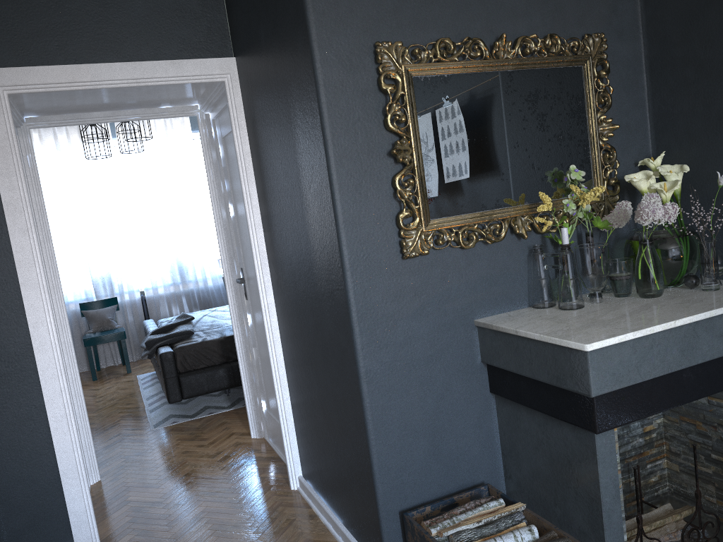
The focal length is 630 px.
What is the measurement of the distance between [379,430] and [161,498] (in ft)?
5.98

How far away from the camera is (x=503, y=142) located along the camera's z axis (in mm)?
2418

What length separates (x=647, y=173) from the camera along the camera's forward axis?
99.5 inches

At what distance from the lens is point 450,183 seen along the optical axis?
92.1 inches

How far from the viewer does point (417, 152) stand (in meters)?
2.27

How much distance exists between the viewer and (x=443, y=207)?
7.66 ft

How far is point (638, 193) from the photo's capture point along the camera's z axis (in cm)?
272

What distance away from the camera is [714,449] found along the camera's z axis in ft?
8.47

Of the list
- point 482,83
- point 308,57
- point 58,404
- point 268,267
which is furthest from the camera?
point 268,267

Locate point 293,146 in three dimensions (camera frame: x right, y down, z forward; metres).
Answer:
(-0.27, -0.54, 2.50)

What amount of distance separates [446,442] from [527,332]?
59cm

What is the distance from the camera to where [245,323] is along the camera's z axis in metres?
4.13

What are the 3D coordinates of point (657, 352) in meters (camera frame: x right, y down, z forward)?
(0.95, 0.23, 2.00)

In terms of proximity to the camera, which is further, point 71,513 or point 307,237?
point 71,513

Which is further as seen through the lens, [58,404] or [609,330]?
[58,404]

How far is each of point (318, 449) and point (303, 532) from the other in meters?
0.38

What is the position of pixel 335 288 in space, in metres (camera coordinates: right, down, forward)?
(-0.10, 0.03, 2.34)

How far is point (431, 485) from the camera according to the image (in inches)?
95.2

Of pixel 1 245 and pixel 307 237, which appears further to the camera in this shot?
pixel 1 245

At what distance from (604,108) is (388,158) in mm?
996

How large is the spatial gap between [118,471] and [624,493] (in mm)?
3000

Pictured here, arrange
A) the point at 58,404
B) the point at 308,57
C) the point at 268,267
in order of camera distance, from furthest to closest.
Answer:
the point at 268,267 → the point at 58,404 → the point at 308,57

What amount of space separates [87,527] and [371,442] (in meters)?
1.61
